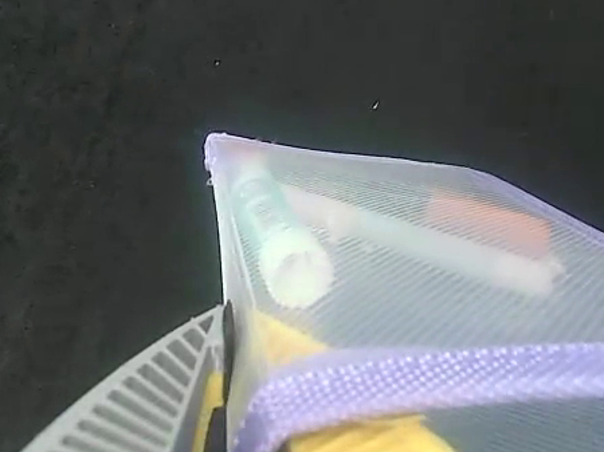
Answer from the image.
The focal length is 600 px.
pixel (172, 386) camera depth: 11.2 centimetres
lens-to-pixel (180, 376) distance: 11.6 centimetres
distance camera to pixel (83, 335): 28.7 centimetres
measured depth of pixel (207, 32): 30.5 centimetres
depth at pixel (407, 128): 31.1 centimetres
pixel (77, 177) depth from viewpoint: 29.3 centimetres
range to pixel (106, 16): 30.1 centimetres
